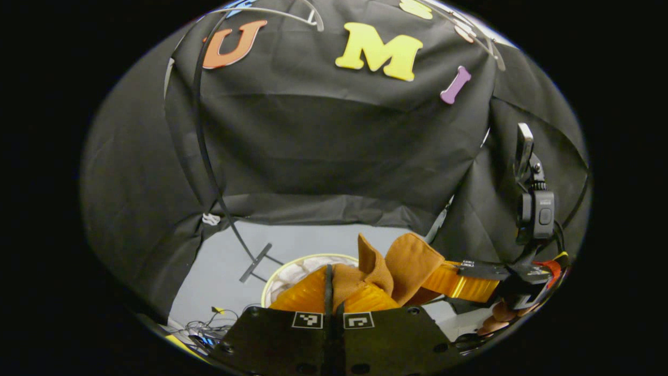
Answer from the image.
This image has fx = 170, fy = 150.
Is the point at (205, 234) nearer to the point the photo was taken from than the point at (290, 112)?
no
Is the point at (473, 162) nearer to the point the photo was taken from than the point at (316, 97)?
no
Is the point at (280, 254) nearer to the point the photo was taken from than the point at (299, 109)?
no
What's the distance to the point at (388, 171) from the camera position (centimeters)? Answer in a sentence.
Its depth is about 77.6 centimeters.
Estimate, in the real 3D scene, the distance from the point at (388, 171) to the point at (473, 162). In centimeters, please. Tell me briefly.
Best guess: 50.1 centimeters.
